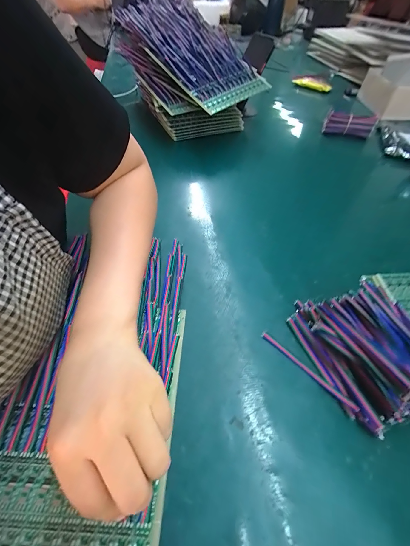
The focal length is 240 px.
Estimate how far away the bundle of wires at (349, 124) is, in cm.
52.6
